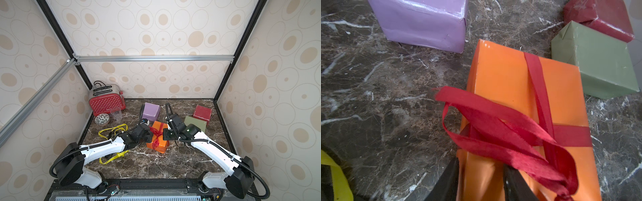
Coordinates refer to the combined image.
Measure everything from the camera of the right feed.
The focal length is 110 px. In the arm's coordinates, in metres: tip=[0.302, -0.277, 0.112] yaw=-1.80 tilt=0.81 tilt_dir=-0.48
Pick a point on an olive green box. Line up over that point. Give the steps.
Olive green box: pixel (599, 66)
Where the gripper would land: (480, 164)
Gap right in the image ≈ 0.271 m
Gap up in the image ≈ 0.154 m
Image right, in the arm's axes = (cos(yaw), sin(yaw)) = (cos(-1.80), sin(-1.80)) = (-0.227, -0.974)
Image up, in the arm's axes = (-sin(yaw), cos(yaw)) = (0.974, -0.227)
Move = gap right × image right + gap up × image up = 0.271 × (-0.227, -0.974) + 0.154 × (0.974, -0.227) = (0.088, -0.299) m
Goal = tip + move = (0.302, -0.277) + (0.088, -0.299) = (0.390, -0.576) m
Length of the move = √(0.088² + (-0.299)²) = 0.312 m
Lined up before the move (within 0.02 m)? 0.312 ≥ 0.02, so no
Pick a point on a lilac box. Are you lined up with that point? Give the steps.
Lilac box: pixel (425, 22)
Where the gripper would land: (480, 164)
Gap right in the image ≈ -0.074 m
Gap up in the image ≈ 0.178 m
Image right, in the arm's axes = (cos(yaw), sin(yaw)) = (cos(-1.80), sin(-1.80)) = (-0.227, -0.974)
Image up, in the arm's axes = (-sin(yaw), cos(yaw)) = (0.974, -0.227)
Move = gap right × image right + gap up × image up = -0.074 × (-0.227, -0.974) + 0.178 × (0.974, -0.227) = (0.190, 0.032) m
Goal = tip + move = (0.302, -0.277) + (0.190, 0.032) = (0.492, -0.245) m
Length of the move = √(0.190² + 0.032²) = 0.193 m
Lined up (within 0.02 m)? 0.193 ≥ 0.02, so no
